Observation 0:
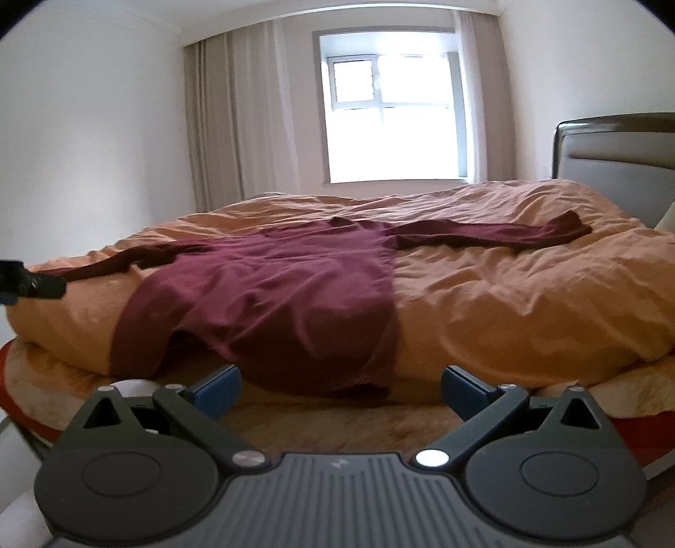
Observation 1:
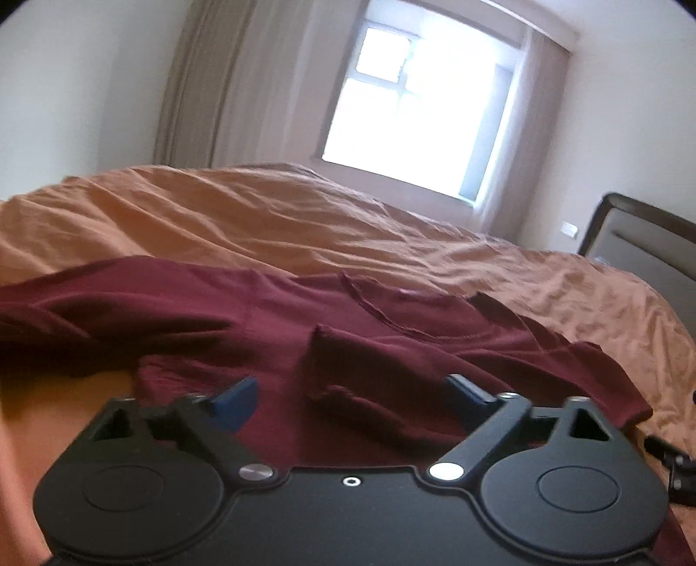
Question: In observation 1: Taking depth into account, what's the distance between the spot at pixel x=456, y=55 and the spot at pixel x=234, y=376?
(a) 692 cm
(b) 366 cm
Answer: b

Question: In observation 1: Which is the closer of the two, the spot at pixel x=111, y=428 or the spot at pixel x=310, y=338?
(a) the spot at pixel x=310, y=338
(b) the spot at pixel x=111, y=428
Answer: b

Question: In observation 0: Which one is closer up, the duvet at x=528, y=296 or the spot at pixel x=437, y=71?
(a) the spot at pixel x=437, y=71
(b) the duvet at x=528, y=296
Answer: b

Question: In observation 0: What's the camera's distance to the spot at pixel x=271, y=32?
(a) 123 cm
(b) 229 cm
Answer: b

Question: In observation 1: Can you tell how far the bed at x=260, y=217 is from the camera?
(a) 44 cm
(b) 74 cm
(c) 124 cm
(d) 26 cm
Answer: a

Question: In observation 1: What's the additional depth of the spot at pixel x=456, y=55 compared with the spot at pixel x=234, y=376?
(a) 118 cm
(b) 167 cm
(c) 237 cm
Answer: c

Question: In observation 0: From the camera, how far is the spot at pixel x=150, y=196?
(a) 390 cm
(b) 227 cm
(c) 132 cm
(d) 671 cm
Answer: b

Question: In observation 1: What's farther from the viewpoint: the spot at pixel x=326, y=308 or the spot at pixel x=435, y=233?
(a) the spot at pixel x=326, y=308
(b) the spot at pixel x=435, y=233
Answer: b

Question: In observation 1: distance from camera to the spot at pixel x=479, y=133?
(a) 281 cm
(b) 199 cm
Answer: a

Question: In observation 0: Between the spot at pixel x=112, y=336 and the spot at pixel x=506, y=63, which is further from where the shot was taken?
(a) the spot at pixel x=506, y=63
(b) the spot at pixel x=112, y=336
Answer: a

